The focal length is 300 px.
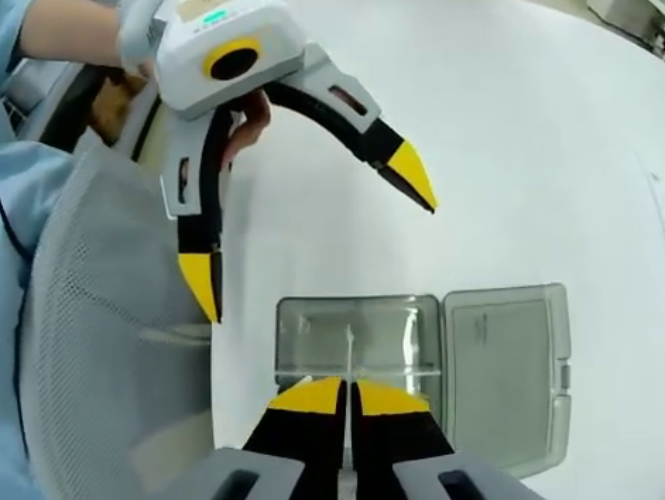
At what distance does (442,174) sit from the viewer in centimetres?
27.2

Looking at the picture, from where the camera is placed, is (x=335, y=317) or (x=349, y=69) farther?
(x=349, y=69)

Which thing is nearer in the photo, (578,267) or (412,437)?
(412,437)

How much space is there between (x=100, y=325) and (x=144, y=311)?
0.165 ft

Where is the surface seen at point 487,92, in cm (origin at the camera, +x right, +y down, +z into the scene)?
(19.2, -19.8, 30.0)

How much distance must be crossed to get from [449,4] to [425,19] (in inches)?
3.76

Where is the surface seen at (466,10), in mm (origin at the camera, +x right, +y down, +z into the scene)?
(235, -435, 370)

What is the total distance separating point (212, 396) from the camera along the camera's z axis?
236 mm

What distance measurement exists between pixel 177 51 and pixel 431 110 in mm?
286

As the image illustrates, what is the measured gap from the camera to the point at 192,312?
285mm

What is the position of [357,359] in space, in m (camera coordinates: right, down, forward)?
(0.020, 0.089, 0.231)

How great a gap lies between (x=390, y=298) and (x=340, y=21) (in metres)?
0.44

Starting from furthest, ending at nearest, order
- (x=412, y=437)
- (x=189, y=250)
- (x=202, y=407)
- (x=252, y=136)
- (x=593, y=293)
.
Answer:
(x=202, y=407), (x=593, y=293), (x=252, y=136), (x=189, y=250), (x=412, y=437)

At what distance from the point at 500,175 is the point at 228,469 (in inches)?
12.38

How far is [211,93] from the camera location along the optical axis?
124mm

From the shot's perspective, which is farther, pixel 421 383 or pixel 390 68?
pixel 390 68

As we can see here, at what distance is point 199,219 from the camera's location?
159 millimetres

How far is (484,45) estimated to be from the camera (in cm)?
33.2

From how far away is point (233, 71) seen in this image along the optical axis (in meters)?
0.11

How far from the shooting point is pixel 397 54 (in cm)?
33.8

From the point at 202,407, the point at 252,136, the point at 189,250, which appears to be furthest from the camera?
the point at 202,407

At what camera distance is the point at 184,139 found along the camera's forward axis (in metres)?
0.15
